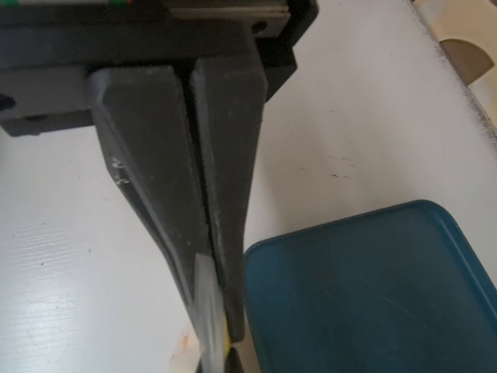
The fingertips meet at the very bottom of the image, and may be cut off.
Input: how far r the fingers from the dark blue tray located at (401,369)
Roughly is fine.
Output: My estimate: 26 cm.
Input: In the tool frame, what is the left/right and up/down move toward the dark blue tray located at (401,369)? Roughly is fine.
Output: Move 18 cm right and 16 cm down.
